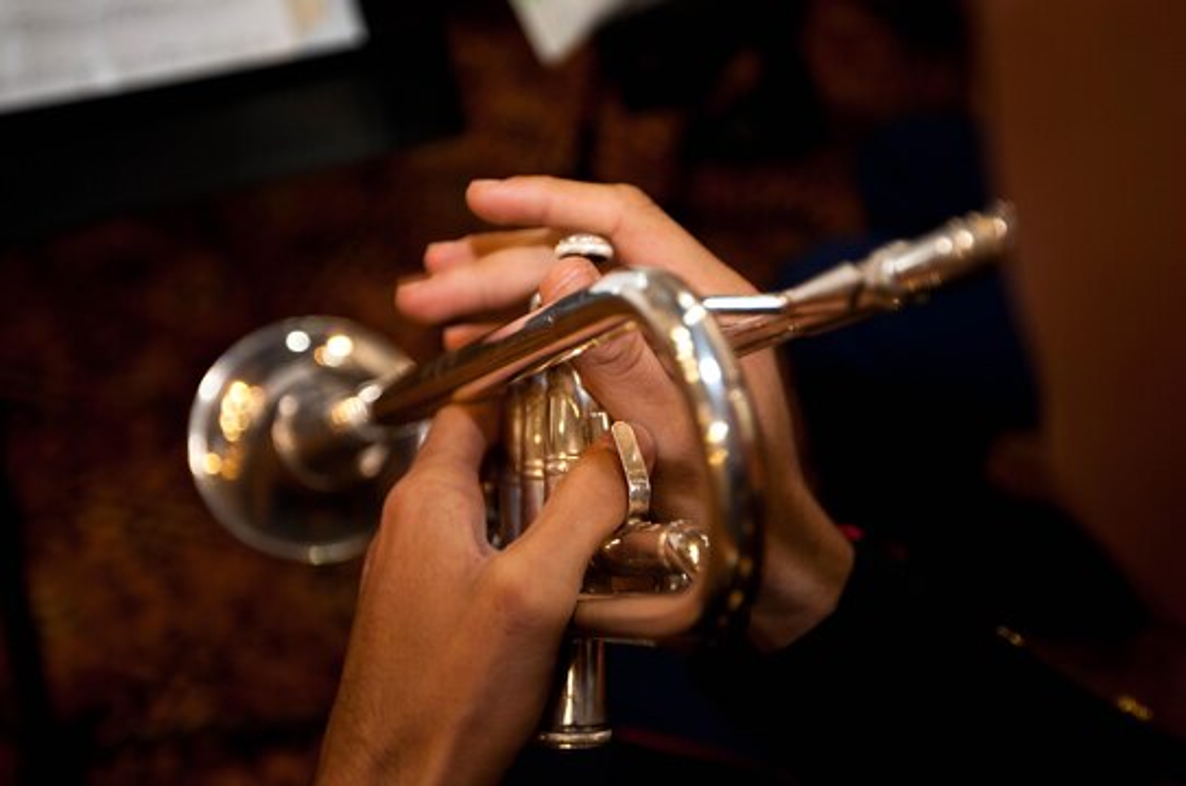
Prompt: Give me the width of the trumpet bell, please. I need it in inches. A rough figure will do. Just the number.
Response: 5

